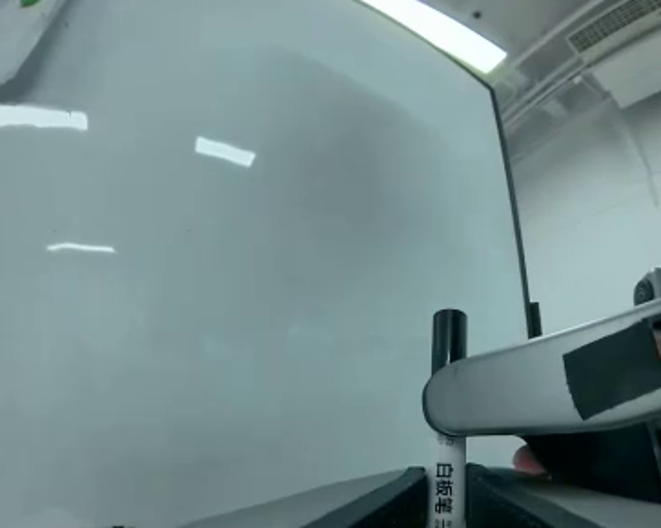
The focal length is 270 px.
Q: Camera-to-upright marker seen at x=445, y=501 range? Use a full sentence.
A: The upright marker seen at x=445, y=501 lies at roughly 7.4 cm from the camera.
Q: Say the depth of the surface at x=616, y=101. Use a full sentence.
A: The camera sees the surface at x=616, y=101 at a depth of 146.3 cm.
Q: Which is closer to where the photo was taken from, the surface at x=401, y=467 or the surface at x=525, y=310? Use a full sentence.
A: Of the surface at x=401, y=467 and the surface at x=525, y=310, the camera is closer to the surface at x=401, y=467.
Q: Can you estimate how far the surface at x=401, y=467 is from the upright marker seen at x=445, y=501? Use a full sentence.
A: The surface at x=401, y=467 lies at a distance from the upright marker seen at x=445, y=501 of about 24.8 cm.
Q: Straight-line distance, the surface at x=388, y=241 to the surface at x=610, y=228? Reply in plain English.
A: Straight-line distance, the surface at x=388, y=241 to the surface at x=610, y=228: 240.5 cm.
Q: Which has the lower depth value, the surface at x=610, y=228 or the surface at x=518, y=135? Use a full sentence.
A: When the surface at x=610, y=228 and the surface at x=518, y=135 are compared by distance to the camera, the closer is the surface at x=610, y=228.
